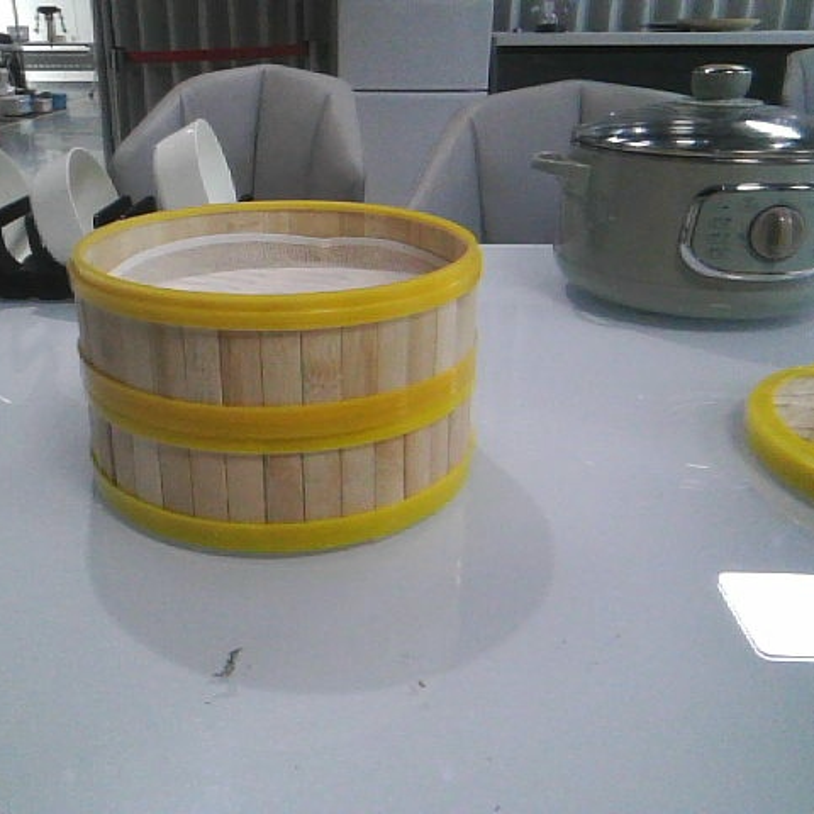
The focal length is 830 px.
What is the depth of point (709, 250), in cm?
63.9
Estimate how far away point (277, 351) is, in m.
0.36
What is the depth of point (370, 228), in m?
0.54
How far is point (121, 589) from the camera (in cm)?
38.3
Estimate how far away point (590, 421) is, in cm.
53.8
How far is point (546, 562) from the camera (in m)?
0.40
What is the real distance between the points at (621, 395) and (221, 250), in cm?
29.0
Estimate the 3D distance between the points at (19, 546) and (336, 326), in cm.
19.6
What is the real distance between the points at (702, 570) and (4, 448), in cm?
39.8
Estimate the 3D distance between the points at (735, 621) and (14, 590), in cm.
32.0
